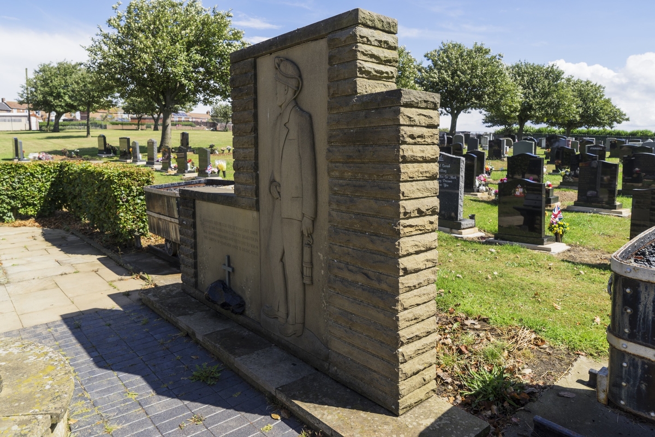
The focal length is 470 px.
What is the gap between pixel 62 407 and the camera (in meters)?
3.09

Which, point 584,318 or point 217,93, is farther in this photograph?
point 217,93

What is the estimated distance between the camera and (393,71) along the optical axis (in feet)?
13.2

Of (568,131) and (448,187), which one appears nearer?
(448,187)

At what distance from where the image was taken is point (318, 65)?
4086 mm

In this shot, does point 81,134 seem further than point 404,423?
Yes

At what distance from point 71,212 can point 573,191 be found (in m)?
16.5

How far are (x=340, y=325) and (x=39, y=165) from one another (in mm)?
12160

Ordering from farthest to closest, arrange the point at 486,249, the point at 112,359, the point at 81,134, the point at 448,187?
the point at 81,134 > the point at 448,187 > the point at 486,249 > the point at 112,359

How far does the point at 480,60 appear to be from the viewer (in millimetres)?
38531

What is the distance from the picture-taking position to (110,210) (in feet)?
31.7

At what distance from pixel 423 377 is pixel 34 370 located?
300cm

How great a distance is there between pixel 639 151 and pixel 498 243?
16998 millimetres

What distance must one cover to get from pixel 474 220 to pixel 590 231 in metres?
2.60

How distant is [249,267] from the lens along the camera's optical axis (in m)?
5.38

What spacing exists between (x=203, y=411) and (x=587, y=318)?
4.45 metres

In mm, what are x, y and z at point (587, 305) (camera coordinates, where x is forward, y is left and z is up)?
(6008, -3340, -1120)

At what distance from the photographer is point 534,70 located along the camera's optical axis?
49344 millimetres

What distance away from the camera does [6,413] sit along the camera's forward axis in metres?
2.95

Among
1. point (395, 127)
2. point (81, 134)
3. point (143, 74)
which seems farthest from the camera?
point (81, 134)

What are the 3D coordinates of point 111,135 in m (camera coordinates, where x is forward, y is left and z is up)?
(49.84, 23.11, 8.89)

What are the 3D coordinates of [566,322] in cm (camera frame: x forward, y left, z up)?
(545, -279, -121)

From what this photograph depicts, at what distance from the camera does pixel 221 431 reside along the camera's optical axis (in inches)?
144
